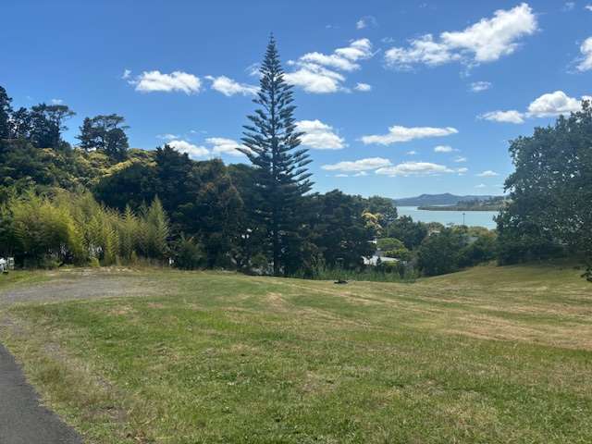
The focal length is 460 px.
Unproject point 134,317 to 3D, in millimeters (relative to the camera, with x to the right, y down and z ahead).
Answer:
(-3139, 1862, 8945)

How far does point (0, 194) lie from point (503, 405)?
25163 mm

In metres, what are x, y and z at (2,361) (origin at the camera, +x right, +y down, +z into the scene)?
(-3.84, 1.82, 6.01)

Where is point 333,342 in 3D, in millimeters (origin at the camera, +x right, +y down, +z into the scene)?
(588, 1894, 7215)

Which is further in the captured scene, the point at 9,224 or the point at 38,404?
the point at 9,224

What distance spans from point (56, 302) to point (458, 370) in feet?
29.9

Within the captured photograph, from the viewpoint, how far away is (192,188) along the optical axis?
28.4 metres

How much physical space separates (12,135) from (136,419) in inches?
2486

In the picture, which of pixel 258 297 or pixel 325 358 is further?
pixel 258 297

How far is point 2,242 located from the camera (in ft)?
58.5

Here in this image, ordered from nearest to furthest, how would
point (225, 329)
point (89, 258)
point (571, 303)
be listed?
point (225, 329) < point (571, 303) < point (89, 258)

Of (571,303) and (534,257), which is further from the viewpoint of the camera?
(534,257)

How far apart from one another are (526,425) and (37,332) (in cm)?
759

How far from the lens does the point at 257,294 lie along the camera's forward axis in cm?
1323

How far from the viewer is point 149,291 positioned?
13.1 meters

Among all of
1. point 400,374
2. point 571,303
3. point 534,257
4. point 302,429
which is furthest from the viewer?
point 534,257

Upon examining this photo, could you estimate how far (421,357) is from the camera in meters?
6.48

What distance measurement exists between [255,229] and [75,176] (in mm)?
25496

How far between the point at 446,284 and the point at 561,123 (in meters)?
14.5

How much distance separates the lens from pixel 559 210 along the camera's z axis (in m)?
12.4

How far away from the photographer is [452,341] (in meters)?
8.05

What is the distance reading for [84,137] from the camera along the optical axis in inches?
2677

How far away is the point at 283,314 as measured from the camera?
10.4 meters
